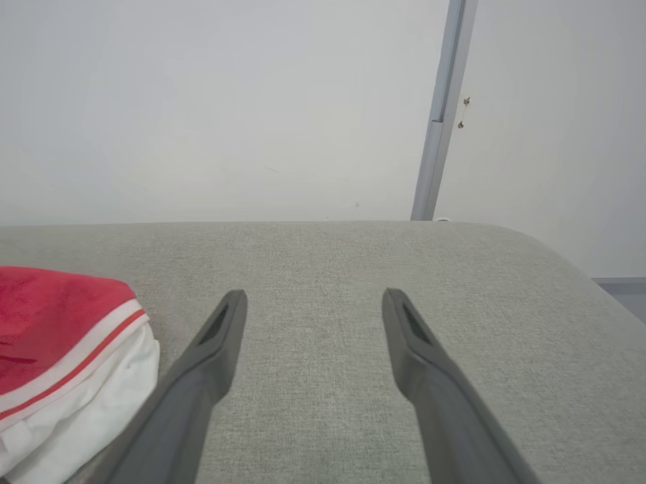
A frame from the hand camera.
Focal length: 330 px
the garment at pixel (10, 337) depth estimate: 14.6 cm
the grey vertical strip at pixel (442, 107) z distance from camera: 59.1 cm
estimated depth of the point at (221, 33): 45.6 cm
